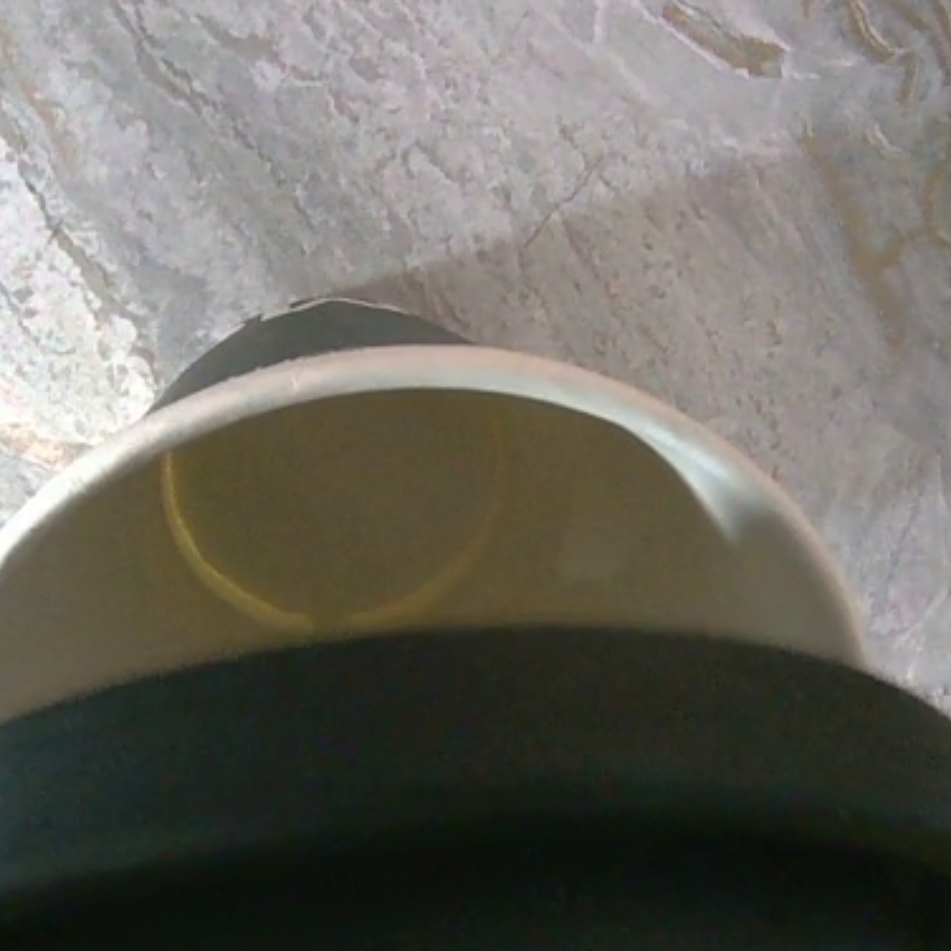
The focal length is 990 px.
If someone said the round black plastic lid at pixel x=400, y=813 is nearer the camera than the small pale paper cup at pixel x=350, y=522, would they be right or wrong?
right
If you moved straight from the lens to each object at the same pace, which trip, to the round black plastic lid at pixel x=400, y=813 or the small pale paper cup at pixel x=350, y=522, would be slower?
the small pale paper cup
